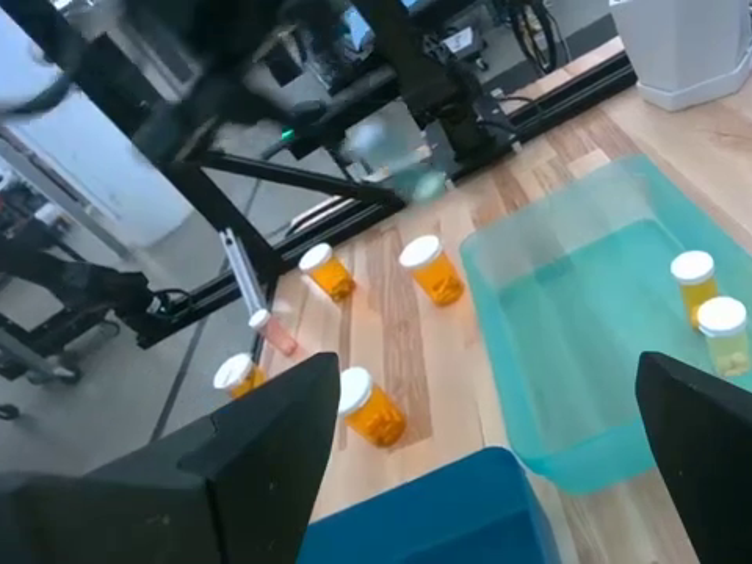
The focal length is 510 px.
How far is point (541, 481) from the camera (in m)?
0.361
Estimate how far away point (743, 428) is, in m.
0.072
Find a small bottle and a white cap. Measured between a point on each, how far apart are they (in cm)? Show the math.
Small bottle: at (372, 414), depth: about 43.3 cm
White cap: at (723, 310), depth: about 31.0 cm
Difference across the image: about 24.8 cm
Depth difference = 43.3 - 31.0 = 12.3 cm
Distance = sqrt(difference across the image^2 + depth difference^2) = sqrt(24.8^2 + 12.3^2) = 27.7 cm
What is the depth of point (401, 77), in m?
0.614
